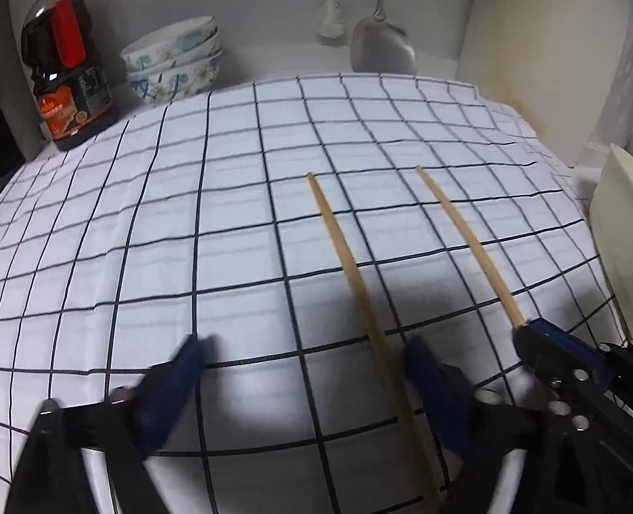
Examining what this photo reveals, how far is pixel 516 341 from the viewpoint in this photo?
115 millimetres

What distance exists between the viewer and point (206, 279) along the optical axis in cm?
13.6

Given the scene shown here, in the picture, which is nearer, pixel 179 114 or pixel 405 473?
pixel 405 473

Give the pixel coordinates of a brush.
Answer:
[332, 18]

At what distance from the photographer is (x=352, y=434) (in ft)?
0.312

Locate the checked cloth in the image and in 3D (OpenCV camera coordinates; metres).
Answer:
[166, 249], at (-0.085, -0.005, 0.145)

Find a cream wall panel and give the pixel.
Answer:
[536,46]

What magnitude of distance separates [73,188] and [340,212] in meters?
0.236

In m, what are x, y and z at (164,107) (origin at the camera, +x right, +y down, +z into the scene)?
(-0.155, -0.155, 0.232)

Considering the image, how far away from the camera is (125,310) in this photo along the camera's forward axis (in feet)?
0.395

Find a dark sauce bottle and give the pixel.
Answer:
(67, 69)

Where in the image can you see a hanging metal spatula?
(381,51)

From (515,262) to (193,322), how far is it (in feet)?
0.624

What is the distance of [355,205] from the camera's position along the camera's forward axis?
17.1 centimetres

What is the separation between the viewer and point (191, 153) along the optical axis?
0.664ft

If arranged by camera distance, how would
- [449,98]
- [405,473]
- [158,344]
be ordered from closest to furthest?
[405,473]
[158,344]
[449,98]

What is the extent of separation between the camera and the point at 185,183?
180 millimetres

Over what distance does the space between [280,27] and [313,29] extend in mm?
47

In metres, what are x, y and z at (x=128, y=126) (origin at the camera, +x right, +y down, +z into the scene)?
(-0.192, -0.137, 0.221)

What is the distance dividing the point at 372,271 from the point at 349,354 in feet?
0.150

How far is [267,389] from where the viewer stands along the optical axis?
10.5 cm

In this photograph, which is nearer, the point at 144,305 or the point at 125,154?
the point at 144,305
